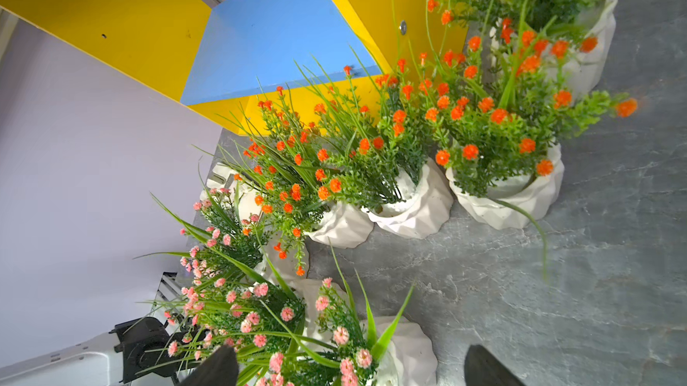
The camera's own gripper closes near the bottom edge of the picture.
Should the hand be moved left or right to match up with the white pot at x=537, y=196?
right

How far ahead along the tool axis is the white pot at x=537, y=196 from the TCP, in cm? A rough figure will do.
approx. 13 cm

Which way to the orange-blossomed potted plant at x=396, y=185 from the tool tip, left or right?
right

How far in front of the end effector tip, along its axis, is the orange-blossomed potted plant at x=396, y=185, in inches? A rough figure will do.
approx. 6 in

